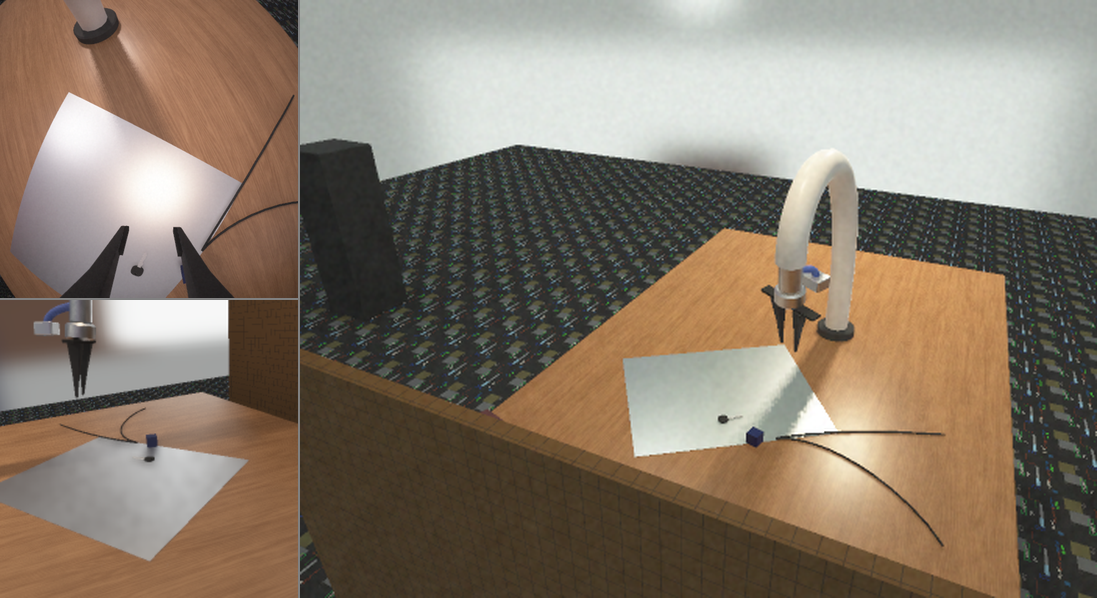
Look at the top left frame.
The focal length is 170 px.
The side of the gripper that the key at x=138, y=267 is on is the left.
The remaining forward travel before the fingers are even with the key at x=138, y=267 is 0.11 meters.
